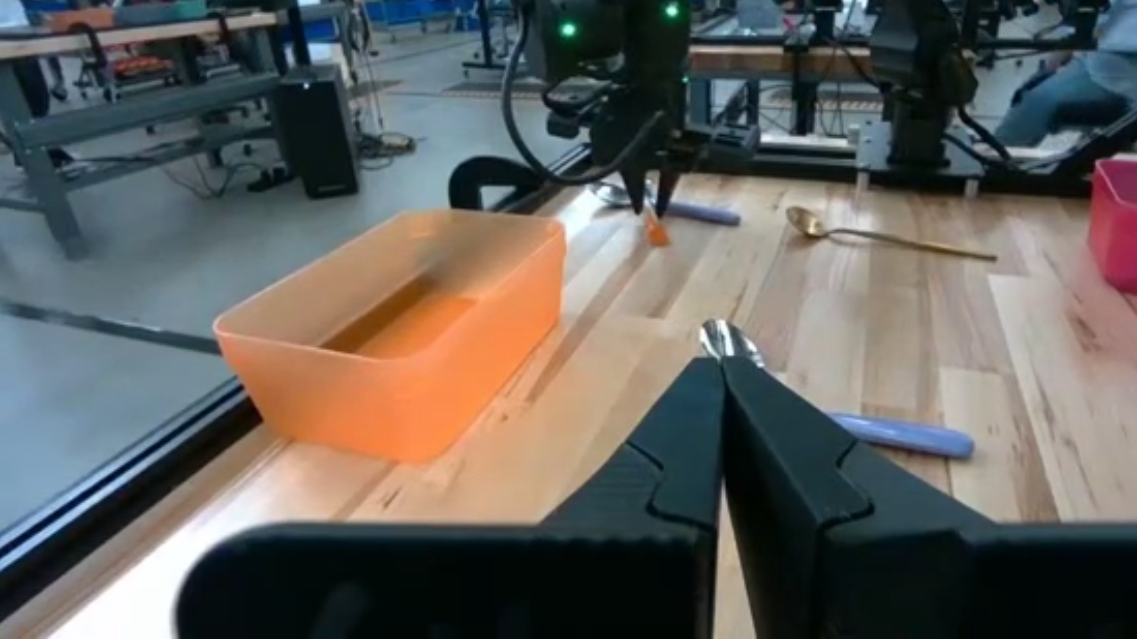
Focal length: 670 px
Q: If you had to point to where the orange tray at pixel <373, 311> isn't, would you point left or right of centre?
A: right
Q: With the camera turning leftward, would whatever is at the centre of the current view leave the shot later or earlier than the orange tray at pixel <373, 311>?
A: earlier
